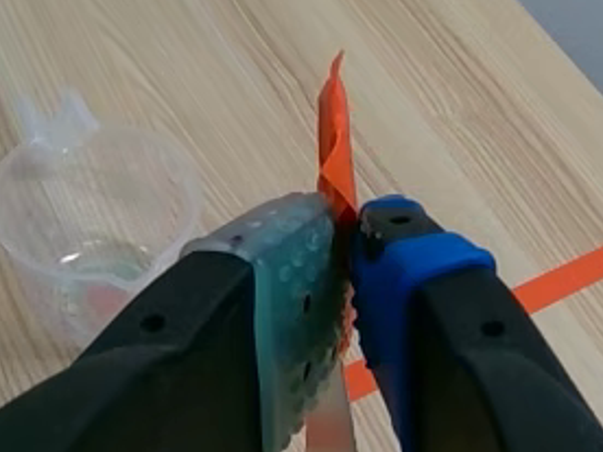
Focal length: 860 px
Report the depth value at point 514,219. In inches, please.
Roughly 21.7 in
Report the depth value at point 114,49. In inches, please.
Roughly 23.2 in
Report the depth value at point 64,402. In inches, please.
Roughly 3.0 in
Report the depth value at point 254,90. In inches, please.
Roughly 23.0 in
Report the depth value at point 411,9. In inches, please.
Roughly 25.8 in
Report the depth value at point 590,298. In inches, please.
Roughly 20.6 in
